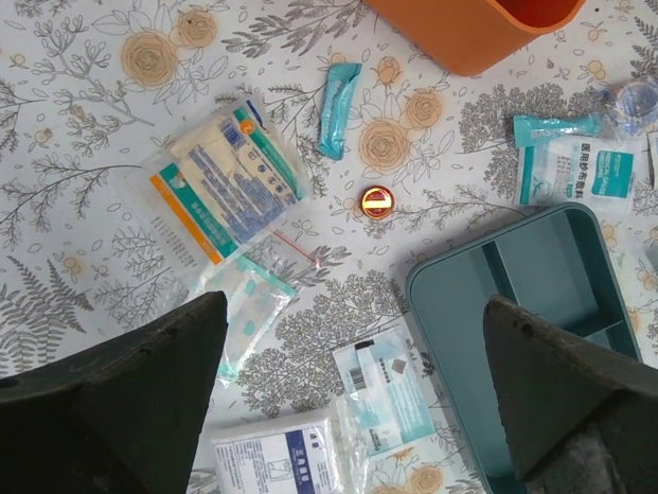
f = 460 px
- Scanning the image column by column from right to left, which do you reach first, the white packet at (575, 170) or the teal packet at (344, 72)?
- The white packet.
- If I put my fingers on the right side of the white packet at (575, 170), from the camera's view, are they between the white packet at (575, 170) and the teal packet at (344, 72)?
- No.
